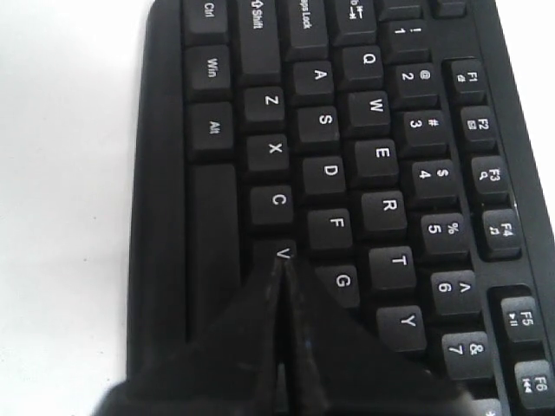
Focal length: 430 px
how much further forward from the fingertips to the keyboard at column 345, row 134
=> 5.2 centimeters more.
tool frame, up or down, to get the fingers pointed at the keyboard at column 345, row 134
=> Go up.
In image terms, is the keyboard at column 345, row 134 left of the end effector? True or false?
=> false
